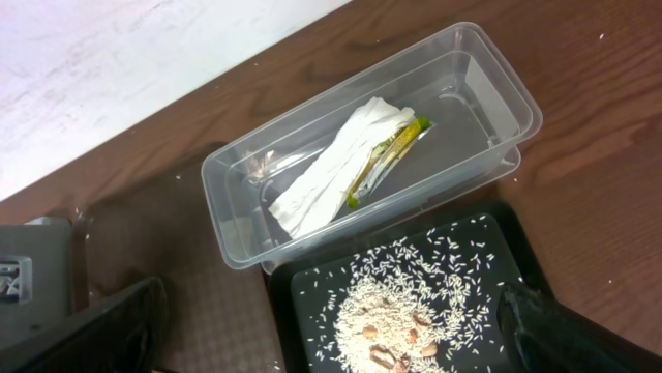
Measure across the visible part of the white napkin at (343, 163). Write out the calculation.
Actual size ≈ 19.6 cm
Endpoints: (285, 230), (394, 107)
Size in pixels = sqrt((394 - 285)^2 + (230 - 107)^2) = 164 px
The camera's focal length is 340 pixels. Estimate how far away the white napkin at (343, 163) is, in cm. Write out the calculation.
Distance from the camera = focal length * actual size / size in pixels = 340 * 19.6 / 164 = 40.6 cm
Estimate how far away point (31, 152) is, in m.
0.531
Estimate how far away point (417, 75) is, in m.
0.365
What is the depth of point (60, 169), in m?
0.584
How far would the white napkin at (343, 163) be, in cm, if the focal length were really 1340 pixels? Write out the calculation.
Distance from the camera = focal length * actual size / size in pixels = 1340 * 19.6 / 164 = 160.1 cm
